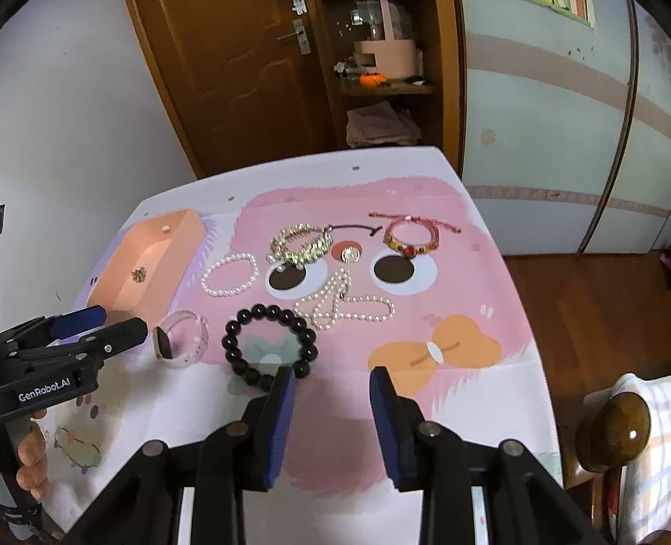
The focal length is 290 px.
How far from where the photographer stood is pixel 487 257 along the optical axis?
10.93 inches

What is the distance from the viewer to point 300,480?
16.1cm

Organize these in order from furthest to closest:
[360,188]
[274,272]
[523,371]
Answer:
1. [360,188]
2. [274,272]
3. [523,371]

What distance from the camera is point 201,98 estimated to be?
118.5 centimetres

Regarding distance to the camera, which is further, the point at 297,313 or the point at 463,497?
the point at 297,313

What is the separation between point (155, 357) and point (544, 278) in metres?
1.36

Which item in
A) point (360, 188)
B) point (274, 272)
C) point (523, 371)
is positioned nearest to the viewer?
point (523, 371)

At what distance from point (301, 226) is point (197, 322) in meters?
0.17

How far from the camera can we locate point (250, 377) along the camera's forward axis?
21.3 cm

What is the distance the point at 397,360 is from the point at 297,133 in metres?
1.44

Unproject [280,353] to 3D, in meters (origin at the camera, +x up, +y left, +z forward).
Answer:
(-0.070, 0.048, 0.238)

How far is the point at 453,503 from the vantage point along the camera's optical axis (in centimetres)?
4.4

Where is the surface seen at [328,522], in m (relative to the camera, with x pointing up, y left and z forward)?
(-0.166, 0.004, 0.137)

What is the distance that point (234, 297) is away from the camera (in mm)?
294

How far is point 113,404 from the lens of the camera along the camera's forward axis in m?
0.22

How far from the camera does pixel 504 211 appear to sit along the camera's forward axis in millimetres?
947

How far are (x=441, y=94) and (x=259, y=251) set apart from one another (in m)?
0.70

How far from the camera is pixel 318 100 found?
4.079 ft

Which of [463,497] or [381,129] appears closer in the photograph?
[463,497]

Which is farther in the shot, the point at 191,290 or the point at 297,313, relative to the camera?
the point at 191,290

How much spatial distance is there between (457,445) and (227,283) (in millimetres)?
295

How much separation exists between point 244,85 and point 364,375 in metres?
1.48

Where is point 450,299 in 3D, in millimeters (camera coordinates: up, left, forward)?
(-24, -107, 249)
